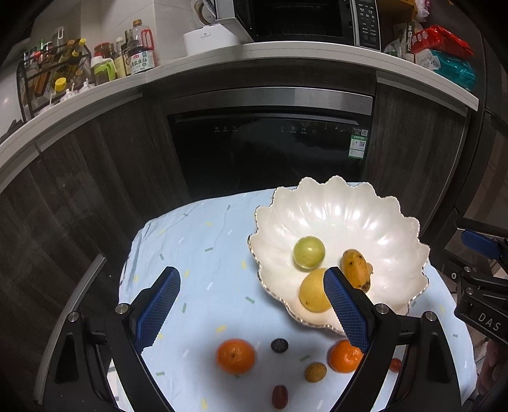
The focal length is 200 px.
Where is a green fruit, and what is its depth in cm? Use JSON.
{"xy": [309, 253], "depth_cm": 25.5}
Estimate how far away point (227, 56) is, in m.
0.337
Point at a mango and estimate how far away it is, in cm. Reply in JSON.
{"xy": [356, 269], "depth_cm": 22.2}
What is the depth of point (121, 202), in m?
0.466
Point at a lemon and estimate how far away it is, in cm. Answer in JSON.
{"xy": [313, 293], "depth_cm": 20.8}
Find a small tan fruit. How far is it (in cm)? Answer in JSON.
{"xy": [315, 371], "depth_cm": 16.1}
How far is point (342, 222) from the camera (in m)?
0.339
